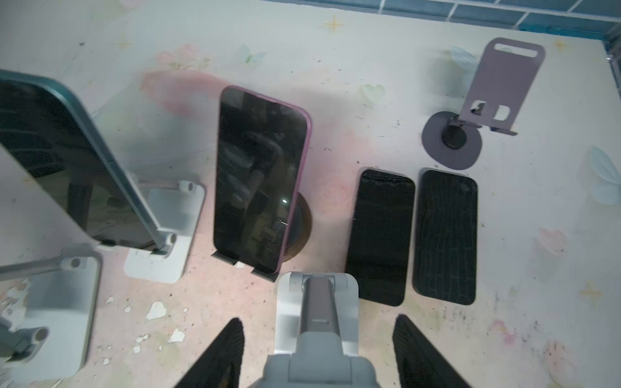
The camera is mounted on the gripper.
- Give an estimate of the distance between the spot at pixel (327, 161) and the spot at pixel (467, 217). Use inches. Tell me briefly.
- approx 7.5 inches
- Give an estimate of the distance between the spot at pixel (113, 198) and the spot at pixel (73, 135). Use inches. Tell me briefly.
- approx 2.0 inches
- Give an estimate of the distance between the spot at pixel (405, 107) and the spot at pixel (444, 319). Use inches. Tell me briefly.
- approx 10.6 inches
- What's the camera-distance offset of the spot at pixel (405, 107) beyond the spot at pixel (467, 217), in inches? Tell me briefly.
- by 2.0 inches
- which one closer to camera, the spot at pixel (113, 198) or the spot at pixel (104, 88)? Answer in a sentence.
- The spot at pixel (113, 198) is in front.
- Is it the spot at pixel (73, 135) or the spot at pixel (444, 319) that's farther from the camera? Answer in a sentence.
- The spot at pixel (444, 319) is farther.
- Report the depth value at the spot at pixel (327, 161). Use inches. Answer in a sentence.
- It's 11.8 inches away.
